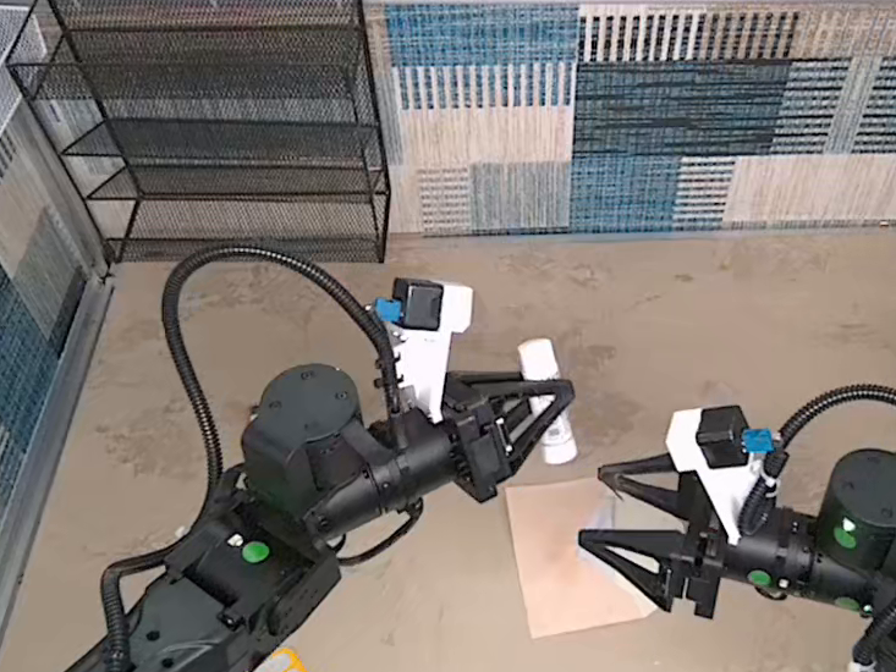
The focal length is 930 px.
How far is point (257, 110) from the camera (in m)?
1.11
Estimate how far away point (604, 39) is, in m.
1.05
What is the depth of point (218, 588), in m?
0.53
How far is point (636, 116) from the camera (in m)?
1.13
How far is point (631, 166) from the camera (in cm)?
118.7
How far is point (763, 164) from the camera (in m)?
1.19
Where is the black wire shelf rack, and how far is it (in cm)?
(198, 116), 111.7 cm
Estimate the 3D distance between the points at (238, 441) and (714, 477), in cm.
29.6
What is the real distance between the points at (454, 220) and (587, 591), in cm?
54.2
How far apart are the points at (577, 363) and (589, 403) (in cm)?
5.9
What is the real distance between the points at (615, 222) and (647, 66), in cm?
24.3
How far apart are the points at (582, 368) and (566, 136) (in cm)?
28.9
